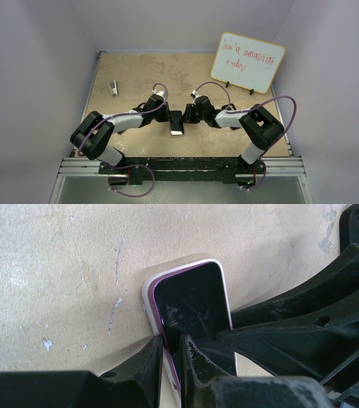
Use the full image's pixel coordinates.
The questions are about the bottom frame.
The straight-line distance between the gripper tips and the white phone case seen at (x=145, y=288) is 5 cm.
